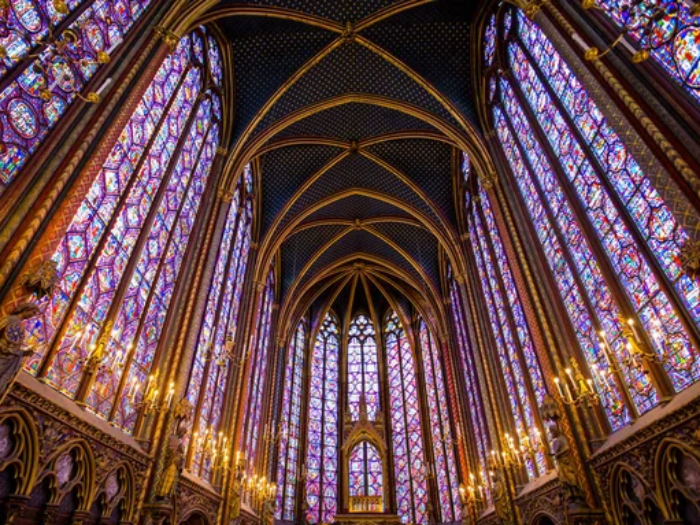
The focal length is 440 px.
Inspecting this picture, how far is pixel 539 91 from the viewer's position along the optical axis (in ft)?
38.4

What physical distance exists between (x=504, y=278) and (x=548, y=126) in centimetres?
514

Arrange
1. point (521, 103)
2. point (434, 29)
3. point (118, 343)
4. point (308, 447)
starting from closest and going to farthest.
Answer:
point (118, 343)
point (521, 103)
point (434, 29)
point (308, 447)

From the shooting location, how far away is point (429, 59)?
15584 mm

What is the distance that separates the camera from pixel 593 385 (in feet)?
30.9

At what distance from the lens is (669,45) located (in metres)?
7.41

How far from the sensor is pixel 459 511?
19727 mm

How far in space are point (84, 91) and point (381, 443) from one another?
20867 mm

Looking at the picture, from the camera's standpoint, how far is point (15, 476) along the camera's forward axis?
6.11 metres

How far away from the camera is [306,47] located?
50.0ft

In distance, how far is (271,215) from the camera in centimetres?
2025

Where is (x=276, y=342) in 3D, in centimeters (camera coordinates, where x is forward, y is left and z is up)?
(2285, 394, -420)

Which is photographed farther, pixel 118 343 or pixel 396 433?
pixel 396 433

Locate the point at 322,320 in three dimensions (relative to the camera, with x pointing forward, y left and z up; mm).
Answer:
(28038, 1811, -3708)

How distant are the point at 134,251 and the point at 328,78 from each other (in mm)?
10322

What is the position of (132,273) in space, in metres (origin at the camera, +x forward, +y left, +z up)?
(9.18, 4.72, -0.24)

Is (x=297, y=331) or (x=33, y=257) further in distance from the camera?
(x=297, y=331)

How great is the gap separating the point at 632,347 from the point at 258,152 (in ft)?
44.7

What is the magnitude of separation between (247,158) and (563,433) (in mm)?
12989

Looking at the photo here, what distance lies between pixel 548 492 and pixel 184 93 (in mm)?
14364

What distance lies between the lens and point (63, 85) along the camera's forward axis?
7348 mm

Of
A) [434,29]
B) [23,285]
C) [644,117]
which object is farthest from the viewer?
[434,29]
